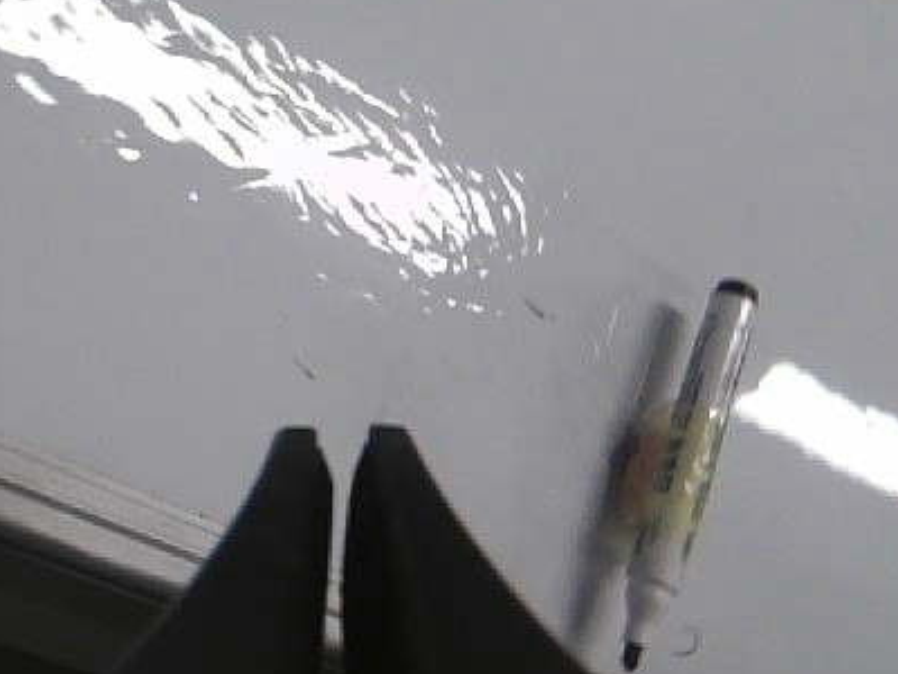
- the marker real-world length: 0.134 m
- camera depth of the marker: 0.346 m
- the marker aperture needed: 0.018 m
